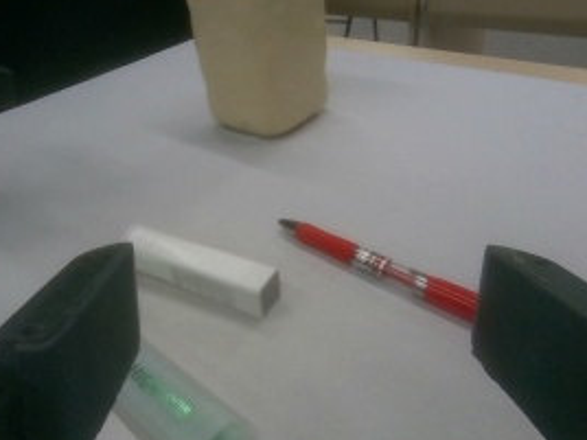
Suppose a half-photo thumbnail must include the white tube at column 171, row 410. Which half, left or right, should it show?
left

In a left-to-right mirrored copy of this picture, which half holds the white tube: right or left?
right

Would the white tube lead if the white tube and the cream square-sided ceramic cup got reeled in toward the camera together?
yes

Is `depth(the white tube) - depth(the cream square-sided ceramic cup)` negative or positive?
negative

